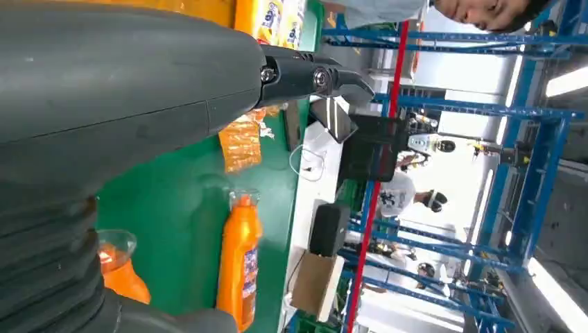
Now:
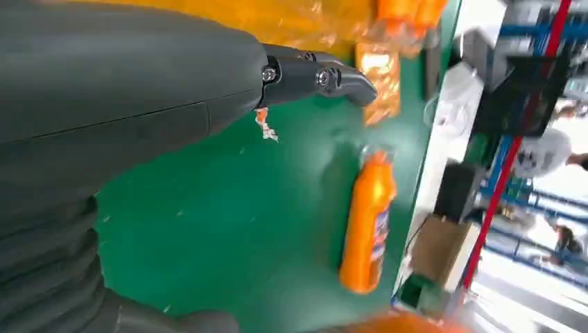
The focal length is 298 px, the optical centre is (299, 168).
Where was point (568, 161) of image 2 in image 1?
[414, 199]
